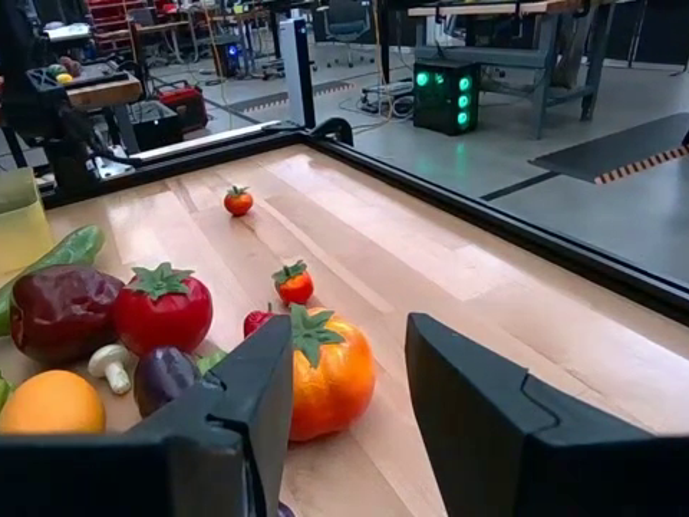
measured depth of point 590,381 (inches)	12.0
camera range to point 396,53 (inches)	196.9
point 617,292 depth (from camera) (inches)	15.0
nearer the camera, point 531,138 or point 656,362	point 656,362
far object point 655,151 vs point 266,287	point 655,151
